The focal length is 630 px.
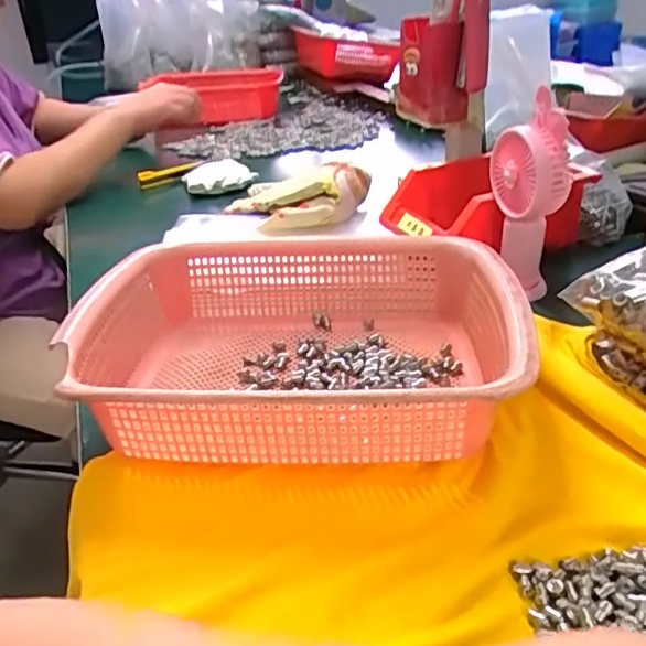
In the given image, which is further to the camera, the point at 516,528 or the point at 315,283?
the point at 315,283

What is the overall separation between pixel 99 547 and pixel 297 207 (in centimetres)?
43.9

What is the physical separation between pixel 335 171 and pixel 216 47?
995mm

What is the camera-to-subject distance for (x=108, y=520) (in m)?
0.365

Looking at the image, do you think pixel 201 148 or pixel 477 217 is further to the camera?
pixel 201 148

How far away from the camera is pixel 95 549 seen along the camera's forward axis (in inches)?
13.82

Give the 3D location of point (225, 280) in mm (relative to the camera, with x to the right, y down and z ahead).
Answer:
(-83, -36, 538)

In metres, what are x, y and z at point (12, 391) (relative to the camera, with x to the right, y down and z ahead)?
(-0.450, 0.100, 0.918)

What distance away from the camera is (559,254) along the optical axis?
2.079 feet

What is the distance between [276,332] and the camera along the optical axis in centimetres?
53.9

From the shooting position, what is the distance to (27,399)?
3.012 feet

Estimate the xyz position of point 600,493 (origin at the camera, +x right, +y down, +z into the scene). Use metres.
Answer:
(0.159, 0.098, 0.364)

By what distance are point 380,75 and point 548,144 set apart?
1.174m

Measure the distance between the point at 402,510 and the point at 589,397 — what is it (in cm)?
14.9

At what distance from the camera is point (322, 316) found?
1.756 ft

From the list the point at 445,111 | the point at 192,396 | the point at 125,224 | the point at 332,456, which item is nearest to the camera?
the point at 192,396

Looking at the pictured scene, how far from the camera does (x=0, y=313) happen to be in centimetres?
102.8

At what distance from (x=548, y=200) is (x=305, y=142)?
667 mm

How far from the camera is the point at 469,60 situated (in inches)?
24.01

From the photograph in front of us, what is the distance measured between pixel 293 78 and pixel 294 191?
3.328 feet

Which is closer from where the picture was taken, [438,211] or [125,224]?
[438,211]

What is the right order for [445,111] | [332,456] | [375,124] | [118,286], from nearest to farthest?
[332,456]
[118,286]
[445,111]
[375,124]

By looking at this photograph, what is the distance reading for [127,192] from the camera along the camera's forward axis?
94.4cm
